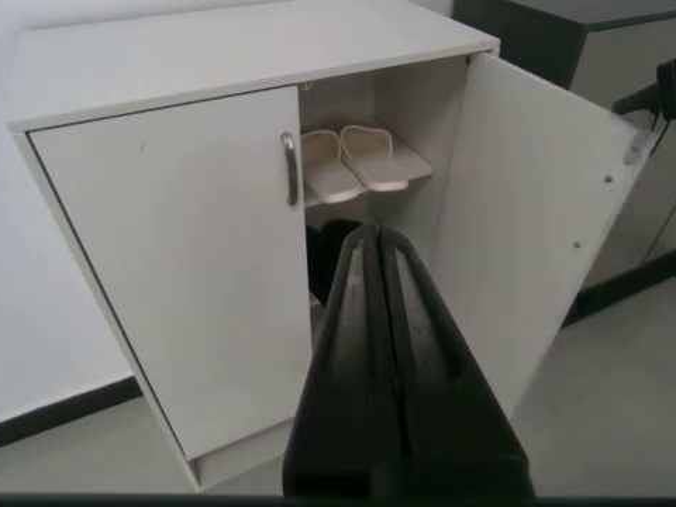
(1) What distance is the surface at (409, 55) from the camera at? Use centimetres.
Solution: Looks like 51.1 centimetres.
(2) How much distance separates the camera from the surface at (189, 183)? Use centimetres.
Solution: Close to 47.4 centimetres.
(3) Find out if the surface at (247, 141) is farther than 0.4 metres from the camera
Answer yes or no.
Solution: yes
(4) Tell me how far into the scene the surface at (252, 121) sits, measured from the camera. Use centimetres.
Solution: It's about 46.7 centimetres away.
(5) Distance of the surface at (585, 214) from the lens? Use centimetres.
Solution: Depth: 54.0 centimetres.
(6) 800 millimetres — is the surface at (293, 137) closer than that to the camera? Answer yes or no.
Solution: yes
